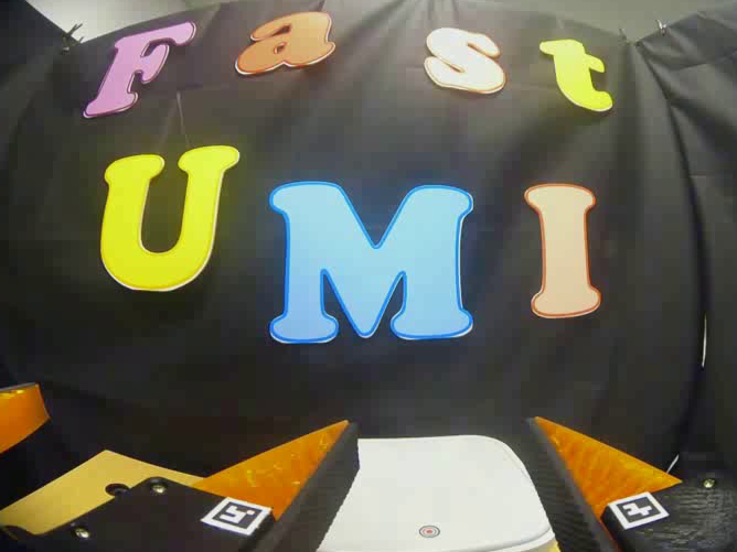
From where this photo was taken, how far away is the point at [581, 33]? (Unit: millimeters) 607 mm
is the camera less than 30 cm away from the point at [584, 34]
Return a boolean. False
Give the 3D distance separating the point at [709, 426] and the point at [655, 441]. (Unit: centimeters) 14.5 cm
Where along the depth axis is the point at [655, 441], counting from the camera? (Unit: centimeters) 52.2 cm
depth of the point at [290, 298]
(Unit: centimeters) 56.9 cm
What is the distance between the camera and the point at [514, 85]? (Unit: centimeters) 61.3 cm
